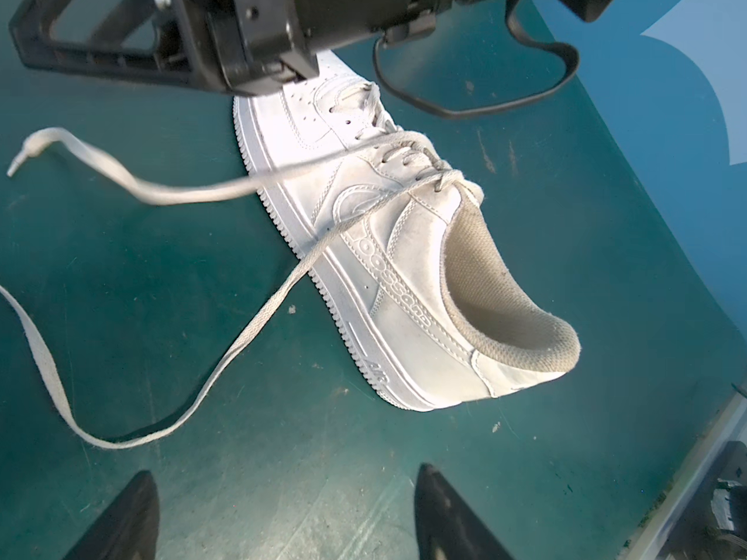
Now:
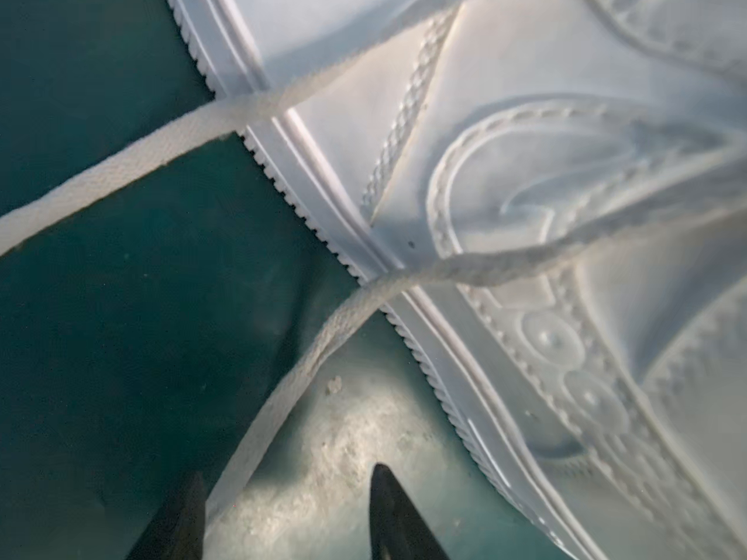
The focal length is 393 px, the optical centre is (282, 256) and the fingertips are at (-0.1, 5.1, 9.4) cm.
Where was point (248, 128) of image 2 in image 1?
[264, 188]
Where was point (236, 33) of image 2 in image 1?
[270, 159]
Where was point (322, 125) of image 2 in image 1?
[300, 191]
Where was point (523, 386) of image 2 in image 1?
[362, 271]
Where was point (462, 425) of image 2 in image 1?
[346, 329]
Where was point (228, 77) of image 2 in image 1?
[261, 170]
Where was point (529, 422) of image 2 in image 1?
[365, 293]
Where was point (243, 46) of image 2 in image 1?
[273, 164]
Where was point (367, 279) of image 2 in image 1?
[305, 253]
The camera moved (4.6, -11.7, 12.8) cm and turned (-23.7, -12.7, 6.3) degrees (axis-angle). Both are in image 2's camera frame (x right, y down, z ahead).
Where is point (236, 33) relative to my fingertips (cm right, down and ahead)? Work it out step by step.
Match in image 1: (270, 159)
Lens distortion: small
Corrected for the turn = (270, 159) rotated by (23.7, 12.7, -6.3) degrees = (343, -53)
Parallax in x = 343 - 236 = 107 px
Pixels from centre = 343 - 282 = 61 px
Depth = (focal length × move right - pixels from centre × move ahead) / parallax = (393 × 4.6 - 61 × 12.8) / 107 = (1807.8 - 780.8) / 107 = 1027 / 107 = 9.6 cm
Right of the camera ≈ -1.1 cm
Down from the camera ≈ -5.1 cm
From the fingertips = (right, down, depth) - fingertips = (-1.1, -5.1, 9.6) - (-0.1, 5.1, 9.4) = (-1.0, -10.2, 0.2) cm
Would the fingertips close on that exact spot? no
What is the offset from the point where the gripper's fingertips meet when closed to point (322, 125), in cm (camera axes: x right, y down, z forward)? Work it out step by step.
Match in image 1: (300, 191)
Lens distortion: small
Corrected for the turn = (300, 191) rotated by (23.7, 12.7, -6.3) degrees = (383, -15)
Parallax in y = -15 - 125 = -140 px
Pixels from centre = -15 - 256 = -271 px
Depth = (focal length × move down - pixels from centre × move ahead) / parallax = (393 × (-11.7) - (-271) × 12.8) / (-140) = (-4598.1 - (-3468.8)) / (-140) = -1129.3 / (-140) = 8.1 cm
Right of the camera ≈ 0.8 cm
Down from the camera ≈ -2.5 cm
From the fingertips = (right, down, depth) - fingertips = (0.8, -2.5, 8.1) - (-0.1, 5.1, 9.4) = (0.9, -7.6, -1.3) cm
Would the fingertips close on that exact spot? no
